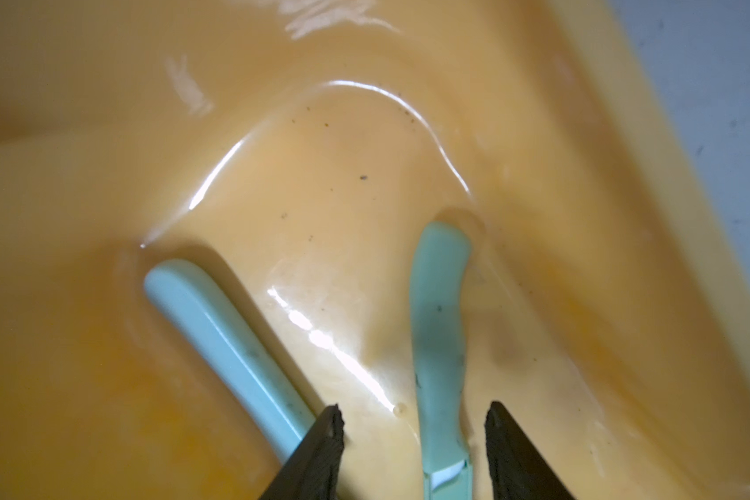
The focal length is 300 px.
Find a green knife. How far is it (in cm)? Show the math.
Position in the image: (437, 323)
Edge pixels: (414, 372), (464, 372)
Size in pixels = 464 - 414 = 50 px
Physical size ≈ 1.9 cm
Distance = focal length * physical size / size in pixels = 300 * 1.9 / 50 = 11.4 cm
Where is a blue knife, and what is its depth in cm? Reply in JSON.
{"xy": [229, 333], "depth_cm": 10.8}
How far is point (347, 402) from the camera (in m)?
0.120
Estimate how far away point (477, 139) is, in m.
0.097
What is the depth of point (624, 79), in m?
0.090
